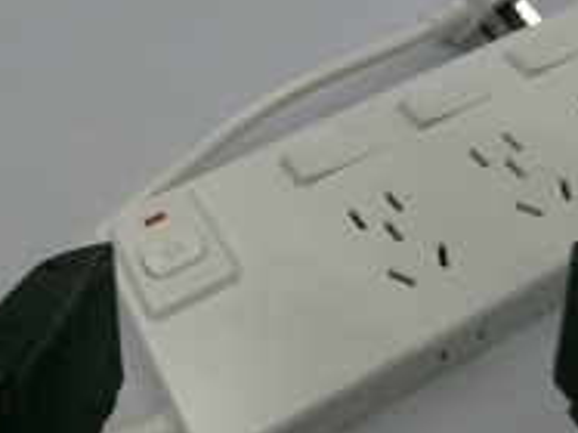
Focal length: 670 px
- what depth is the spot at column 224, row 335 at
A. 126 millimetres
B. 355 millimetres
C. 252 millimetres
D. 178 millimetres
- D.
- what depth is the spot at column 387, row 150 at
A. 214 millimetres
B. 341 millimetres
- A.
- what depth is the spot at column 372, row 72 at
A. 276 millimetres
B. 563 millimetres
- A.
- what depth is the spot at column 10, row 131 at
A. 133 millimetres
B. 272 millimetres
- B.
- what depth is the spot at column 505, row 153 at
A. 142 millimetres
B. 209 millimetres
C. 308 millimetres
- B.
